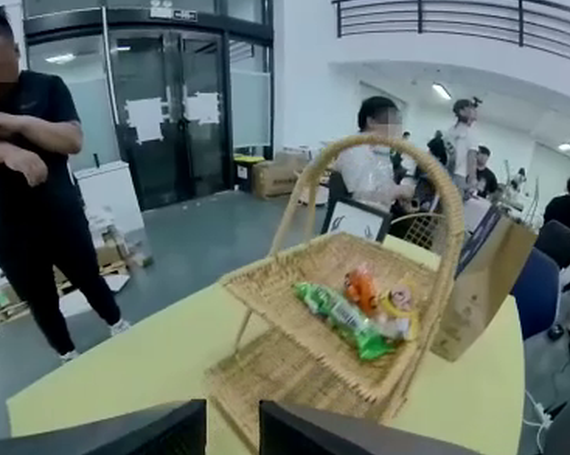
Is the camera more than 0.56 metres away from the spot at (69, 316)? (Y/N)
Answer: Y.
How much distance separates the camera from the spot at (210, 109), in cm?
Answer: 317.1 centimetres from the camera.
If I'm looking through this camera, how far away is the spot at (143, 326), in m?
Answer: Somewhere near 0.381 metres.
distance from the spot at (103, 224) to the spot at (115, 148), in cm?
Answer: The distance is about 143.0 centimetres.
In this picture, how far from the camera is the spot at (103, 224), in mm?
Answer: 1559 millimetres or so.
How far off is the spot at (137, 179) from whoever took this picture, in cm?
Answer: Looks like 272.2 centimetres.
